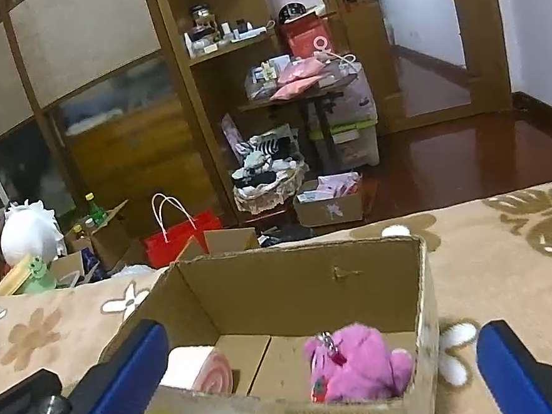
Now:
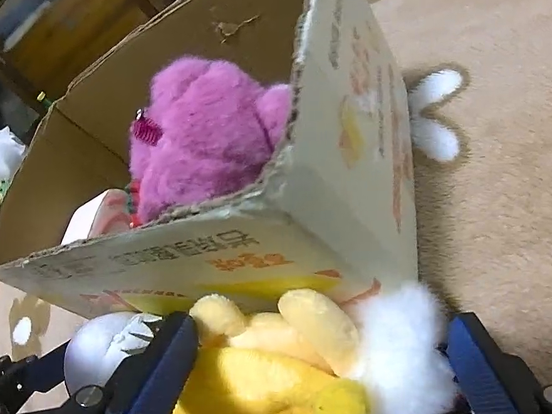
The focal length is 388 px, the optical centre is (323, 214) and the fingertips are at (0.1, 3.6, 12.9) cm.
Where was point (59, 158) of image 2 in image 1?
[170, 306]
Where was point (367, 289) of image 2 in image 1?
out of view
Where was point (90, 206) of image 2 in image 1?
[197, 354]
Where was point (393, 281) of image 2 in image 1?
out of view
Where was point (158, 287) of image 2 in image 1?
out of view
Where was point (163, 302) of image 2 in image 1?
out of view
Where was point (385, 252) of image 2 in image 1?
out of view
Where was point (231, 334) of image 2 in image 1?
out of view
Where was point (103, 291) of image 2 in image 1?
out of view
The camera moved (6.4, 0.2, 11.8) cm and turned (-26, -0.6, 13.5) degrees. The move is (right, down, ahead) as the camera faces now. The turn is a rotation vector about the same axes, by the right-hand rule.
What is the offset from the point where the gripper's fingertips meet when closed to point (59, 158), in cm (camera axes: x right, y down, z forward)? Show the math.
Same point in image 1: (170, 306)
Lens distortion: too large to triangulate
Estimated depth ≈ 24.3 cm
Right of the camera ≈ -20.1 cm
Down from the camera ≈ -4.3 cm
Offset = (right, down, depth) − fingertips = (-20.1, -4.3, 24.3) − (0.1, 3.6, 12.9) = (-20.2, -7.9, 11.4) cm
Between the fingers? no
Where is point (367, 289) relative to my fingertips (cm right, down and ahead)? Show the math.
Same point in image 1: out of view, so can't triangulate
Estimated depth ≈ 11.9 cm
Right of the camera = (x − centre x) × depth ÷ focal length = (367 − 323) × 11.9 ÷ 388 = 1.3 cm
Down from the camera = (y − centre y) × depth ÷ focal length = (289 − 214) × 11.9 ÷ 388 = 2.3 cm
Offset = (right, down, depth) − fingertips = (1.3, 2.3, 11.9) − (0.1, 3.6, 12.9) = (1.2, -1.3, -1.0) cm
Between the fingers? maybe
